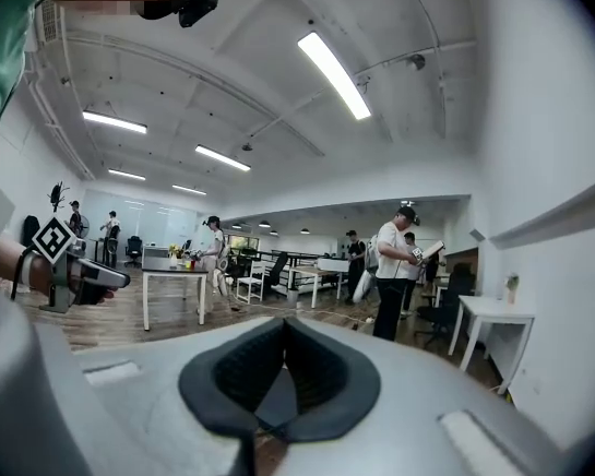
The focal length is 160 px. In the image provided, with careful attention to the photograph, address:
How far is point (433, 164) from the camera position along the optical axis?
2301mm

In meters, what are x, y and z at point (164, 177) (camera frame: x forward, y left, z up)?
(5.147, 5.228, 2.415)

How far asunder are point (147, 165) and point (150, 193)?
111.4 cm

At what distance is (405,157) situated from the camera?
8.649 ft

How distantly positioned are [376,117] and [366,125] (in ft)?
0.869

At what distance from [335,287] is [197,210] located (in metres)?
6.085

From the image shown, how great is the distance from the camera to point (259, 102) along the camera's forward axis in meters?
2.252

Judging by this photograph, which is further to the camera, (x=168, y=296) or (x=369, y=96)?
(x=168, y=296)

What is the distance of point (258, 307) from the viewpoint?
306.3cm

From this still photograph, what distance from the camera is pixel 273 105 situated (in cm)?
233.8

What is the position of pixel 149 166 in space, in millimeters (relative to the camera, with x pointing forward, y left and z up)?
(4681, 5708, 2797)

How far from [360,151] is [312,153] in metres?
1.278

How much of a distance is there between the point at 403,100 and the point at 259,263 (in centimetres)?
386.3

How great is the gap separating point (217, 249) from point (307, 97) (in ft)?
9.362

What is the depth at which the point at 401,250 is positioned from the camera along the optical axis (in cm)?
159.6

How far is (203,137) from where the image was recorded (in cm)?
340.3

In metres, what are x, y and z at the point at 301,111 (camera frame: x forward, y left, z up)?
(2.519, -0.107, 2.242)

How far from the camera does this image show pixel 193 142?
3597 mm

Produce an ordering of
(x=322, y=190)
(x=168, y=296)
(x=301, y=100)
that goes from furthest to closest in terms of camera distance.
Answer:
(x=322, y=190) → (x=168, y=296) → (x=301, y=100)

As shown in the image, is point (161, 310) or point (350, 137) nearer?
point (161, 310)

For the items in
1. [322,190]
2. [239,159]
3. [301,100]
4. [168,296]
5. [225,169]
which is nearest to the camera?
[301,100]

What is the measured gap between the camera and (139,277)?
3.286m

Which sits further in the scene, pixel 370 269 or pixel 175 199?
pixel 175 199
